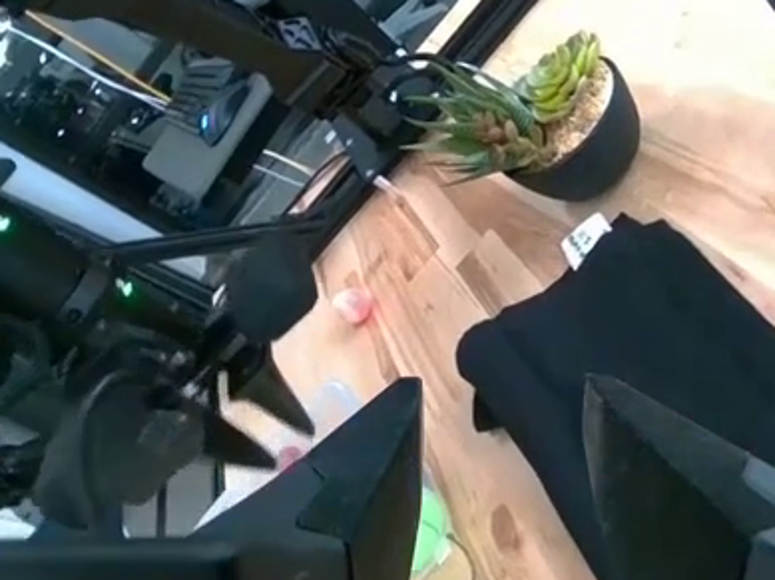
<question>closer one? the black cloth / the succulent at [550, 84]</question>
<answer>The black cloth.</answer>
